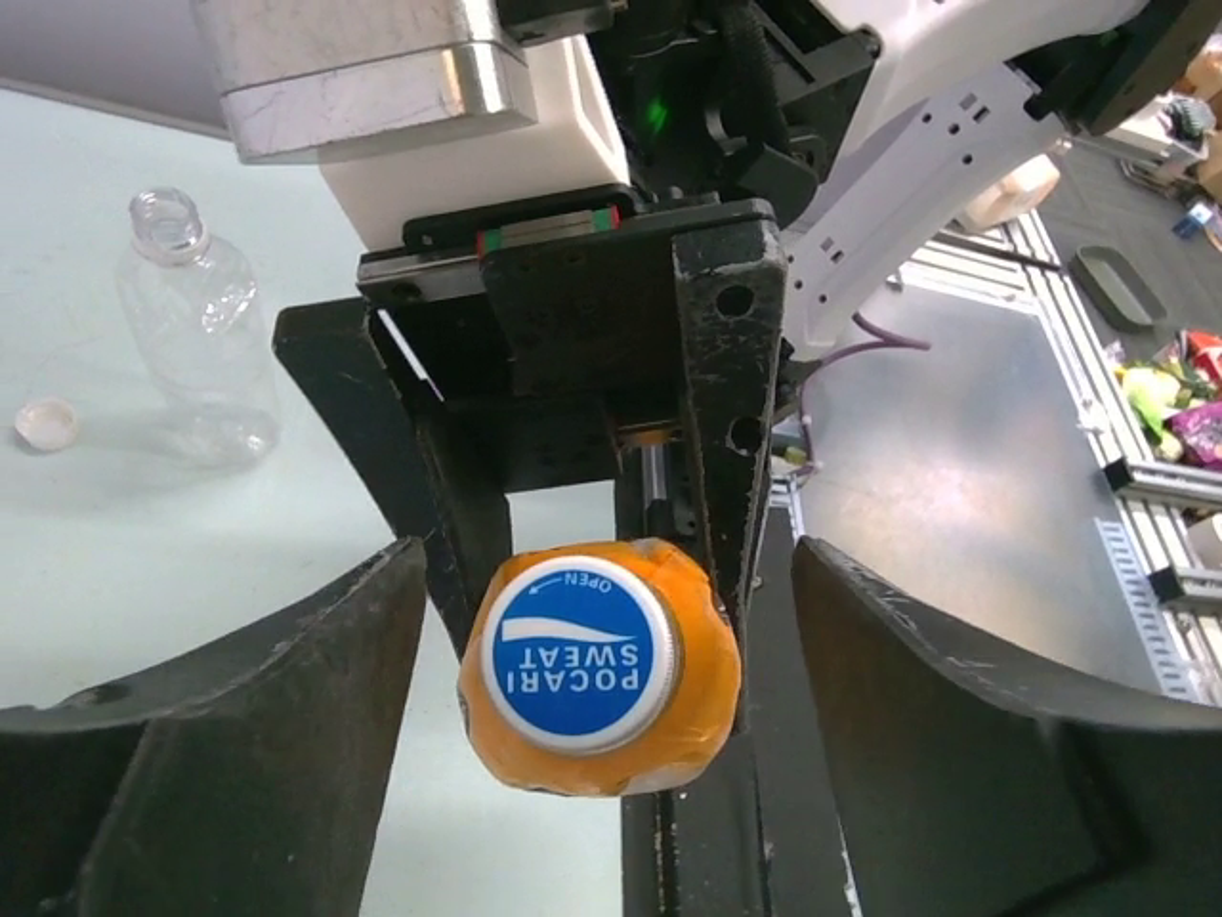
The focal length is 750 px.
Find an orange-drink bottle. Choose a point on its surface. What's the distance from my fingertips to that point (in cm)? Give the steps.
Where the fingertips would meet: at (608, 553), depth ≈ 14.9 cm
Orange-drink bottle: at (600, 677), depth ≈ 11.4 cm
Forward = object depth - fingertip depth = 11.4 - 14.9 = -3.5 cm
Right of the fingertips ≈ -0.1 cm
Down from the fingertips ≈ 1.5 cm
Distance = √(forward² + right² + down²) = √((-3.5)² + (-0.1)² + 1.5²) = 3.8 cm
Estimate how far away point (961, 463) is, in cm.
71.3
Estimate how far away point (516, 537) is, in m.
0.538
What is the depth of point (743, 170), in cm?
23.6
